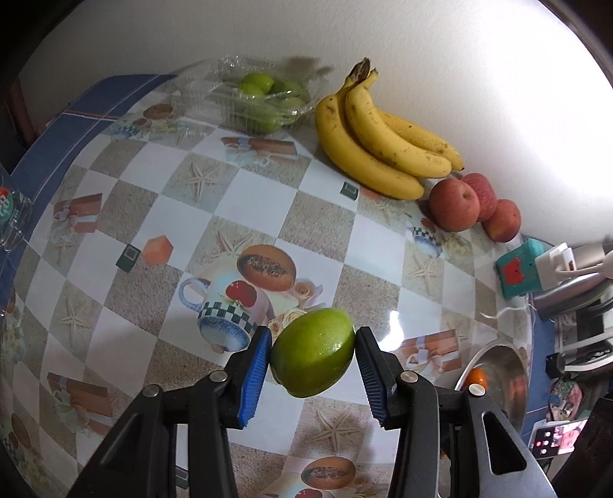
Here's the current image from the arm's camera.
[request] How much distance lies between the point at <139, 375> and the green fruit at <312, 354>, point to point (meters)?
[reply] around 0.157 m
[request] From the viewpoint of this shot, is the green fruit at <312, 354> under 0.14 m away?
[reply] yes
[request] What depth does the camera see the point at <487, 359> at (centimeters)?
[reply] around 23.1 cm
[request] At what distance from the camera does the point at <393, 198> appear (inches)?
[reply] around 11.2 in
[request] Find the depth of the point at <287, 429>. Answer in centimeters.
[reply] around 16.4 cm
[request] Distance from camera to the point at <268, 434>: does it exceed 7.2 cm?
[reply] yes
